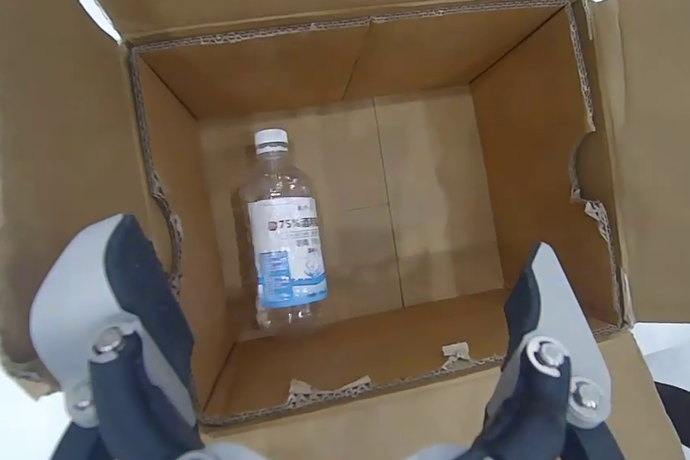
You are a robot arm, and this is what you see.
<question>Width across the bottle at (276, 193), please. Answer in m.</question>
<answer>About 0.060 m across.</answer>
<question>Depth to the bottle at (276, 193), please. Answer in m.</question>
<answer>Estimated at 0.332 m.</answer>
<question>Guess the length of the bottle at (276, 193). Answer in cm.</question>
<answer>17.6 cm, roughly.</answer>
